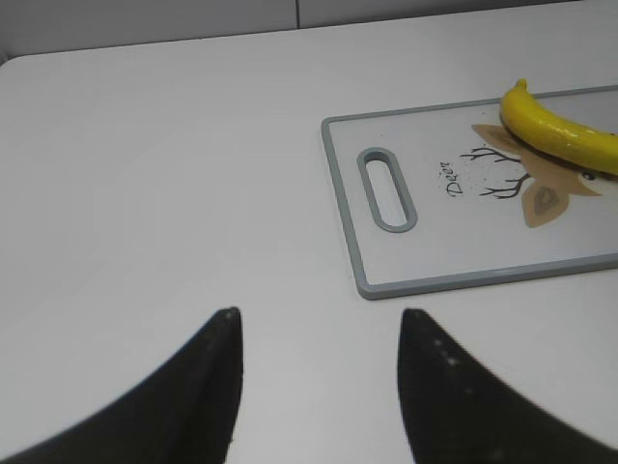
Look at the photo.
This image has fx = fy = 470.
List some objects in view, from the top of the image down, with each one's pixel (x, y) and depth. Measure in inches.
- yellow banana: [581, 145]; 17.0 in
- white cutting board: [486, 208]; 16.7 in

